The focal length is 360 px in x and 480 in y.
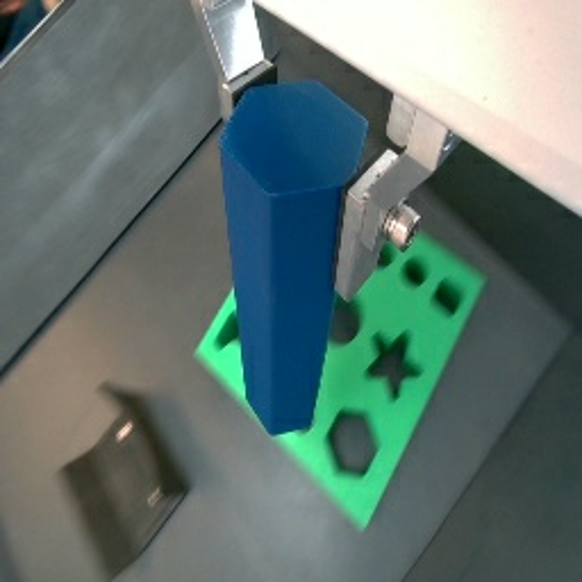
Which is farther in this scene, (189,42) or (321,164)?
(189,42)

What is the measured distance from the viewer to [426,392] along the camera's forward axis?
35.7 cm

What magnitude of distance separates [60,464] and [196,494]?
0.194 m

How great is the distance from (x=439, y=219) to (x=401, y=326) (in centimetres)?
14.3

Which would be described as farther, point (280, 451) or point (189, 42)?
point (189, 42)

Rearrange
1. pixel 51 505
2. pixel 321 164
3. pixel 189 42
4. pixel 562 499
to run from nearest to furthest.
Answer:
pixel 321 164 → pixel 562 499 → pixel 51 505 → pixel 189 42

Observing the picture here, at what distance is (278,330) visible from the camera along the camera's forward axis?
154 mm

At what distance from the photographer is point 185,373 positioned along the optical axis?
18.18 inches

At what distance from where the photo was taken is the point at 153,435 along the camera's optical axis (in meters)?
0.426

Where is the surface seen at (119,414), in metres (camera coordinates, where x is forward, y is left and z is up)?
(0.457, 0.214, -0.121)

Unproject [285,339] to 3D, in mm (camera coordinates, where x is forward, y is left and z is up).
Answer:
(159, 0, -16)

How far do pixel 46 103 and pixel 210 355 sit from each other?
1.137 feet

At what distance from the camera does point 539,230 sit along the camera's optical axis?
36.7 cm

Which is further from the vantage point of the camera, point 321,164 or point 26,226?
point 26,226

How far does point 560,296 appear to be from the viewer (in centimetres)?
38.5

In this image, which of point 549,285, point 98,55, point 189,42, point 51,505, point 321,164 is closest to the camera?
point 321,164

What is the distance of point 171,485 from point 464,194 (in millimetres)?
419

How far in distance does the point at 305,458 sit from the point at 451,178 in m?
0.296

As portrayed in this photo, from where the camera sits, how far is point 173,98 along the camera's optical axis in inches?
20.59

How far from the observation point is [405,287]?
0.388 meters

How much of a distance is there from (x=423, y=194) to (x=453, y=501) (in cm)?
27.8

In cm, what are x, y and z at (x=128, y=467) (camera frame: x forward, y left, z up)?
(43.7, 19.3, -16.4)

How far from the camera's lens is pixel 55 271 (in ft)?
1.666
